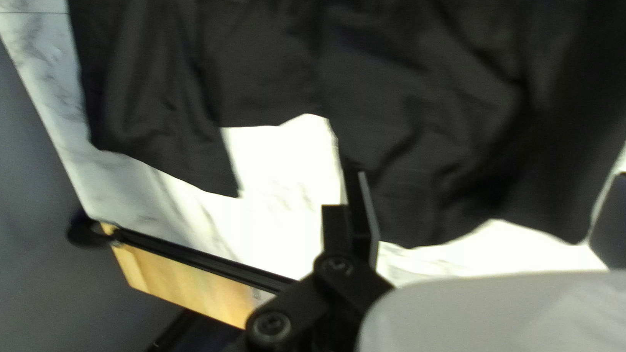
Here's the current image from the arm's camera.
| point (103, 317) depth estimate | 746 millimetres |
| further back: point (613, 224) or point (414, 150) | point (414, 150) |
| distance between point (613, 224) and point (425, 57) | 167 millimetres |
